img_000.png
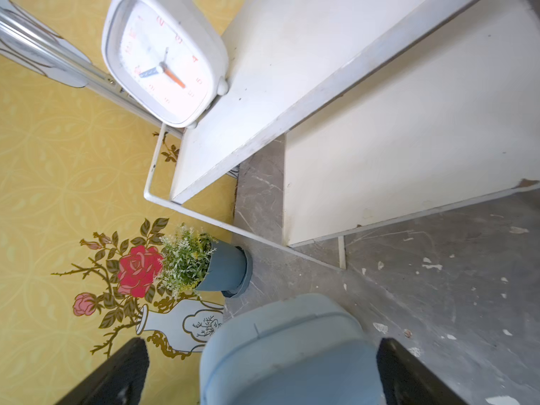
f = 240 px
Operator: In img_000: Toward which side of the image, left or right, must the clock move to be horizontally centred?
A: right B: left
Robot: A
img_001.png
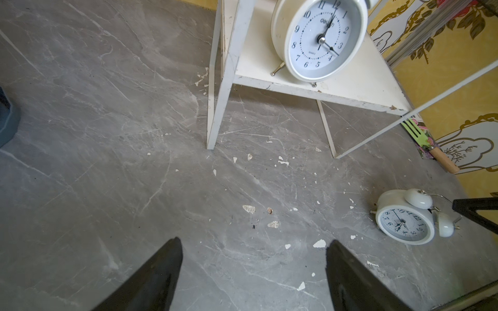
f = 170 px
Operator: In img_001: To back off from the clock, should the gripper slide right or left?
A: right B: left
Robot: B
